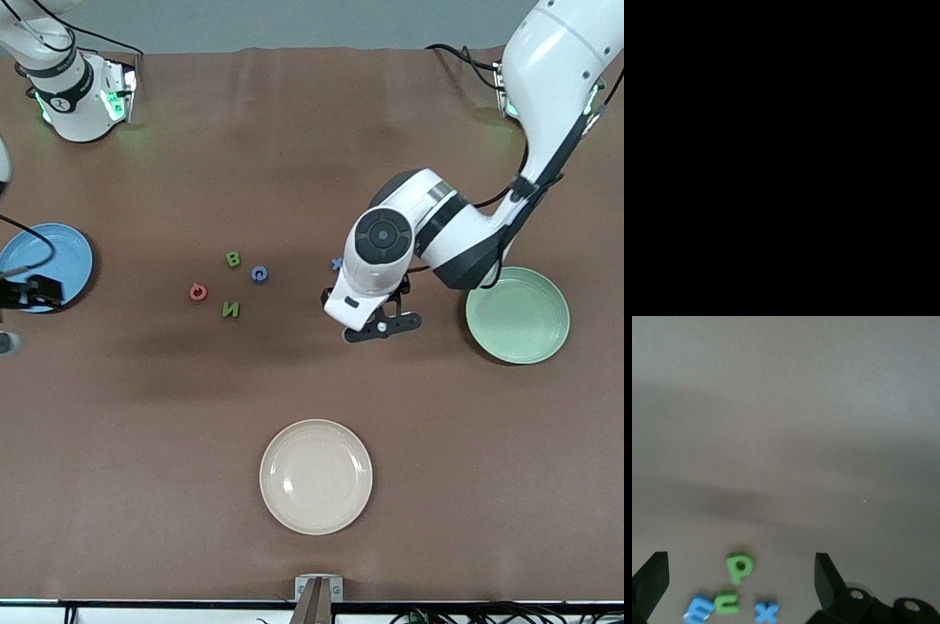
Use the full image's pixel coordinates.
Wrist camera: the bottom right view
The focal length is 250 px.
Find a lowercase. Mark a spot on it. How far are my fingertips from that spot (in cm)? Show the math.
Where the fingertips would meet: at (741, 566), depth ≈ 16.4 cm
Lowercase: at (733, 592), depth ≈ 26.3 cm
Forward = object depth − fingertip depth = 26.3 − 16.4 = 9.9 cm
Right of the fingertips ≈ -1.5 cm
Down from the fingertips ≈ 6.4 cm
Distance = √(forward² + right² + down²) = √(9.9² + (-1.5)² + 6.4²) = 11.9 cm
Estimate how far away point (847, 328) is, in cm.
19.0
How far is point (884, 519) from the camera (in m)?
0.235
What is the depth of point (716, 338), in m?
0.195
